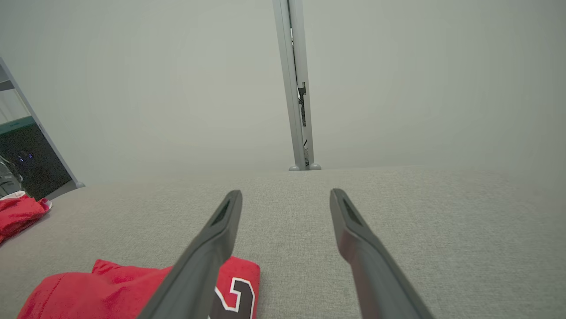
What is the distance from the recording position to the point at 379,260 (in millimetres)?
68

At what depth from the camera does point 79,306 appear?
0.162 metres

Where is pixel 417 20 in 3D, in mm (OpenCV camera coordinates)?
(322, -377, 507)

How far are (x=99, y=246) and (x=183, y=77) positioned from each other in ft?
1.738

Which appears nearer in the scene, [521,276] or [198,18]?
[521,276]

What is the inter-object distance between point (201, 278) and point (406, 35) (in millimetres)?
682

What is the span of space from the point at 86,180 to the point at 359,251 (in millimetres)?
1214

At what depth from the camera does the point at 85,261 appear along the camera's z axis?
282 mm

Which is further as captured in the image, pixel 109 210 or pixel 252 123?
pixel 252 123

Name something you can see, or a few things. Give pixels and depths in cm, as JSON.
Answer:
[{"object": "jersey", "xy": [111, 288], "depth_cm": 18.3}]

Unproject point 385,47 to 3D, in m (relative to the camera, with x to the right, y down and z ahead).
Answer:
(0.262, -0.330, 0.547)

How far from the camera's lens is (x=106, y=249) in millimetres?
297

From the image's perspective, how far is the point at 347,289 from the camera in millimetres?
202

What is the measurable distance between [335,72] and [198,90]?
1.346 ft

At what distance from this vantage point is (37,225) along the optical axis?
39.6 centimetres

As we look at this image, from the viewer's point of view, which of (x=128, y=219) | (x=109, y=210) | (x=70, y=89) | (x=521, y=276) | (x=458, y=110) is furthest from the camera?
(x=70, y=89)

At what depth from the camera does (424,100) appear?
0.592 metres

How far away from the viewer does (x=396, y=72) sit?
0.571 m
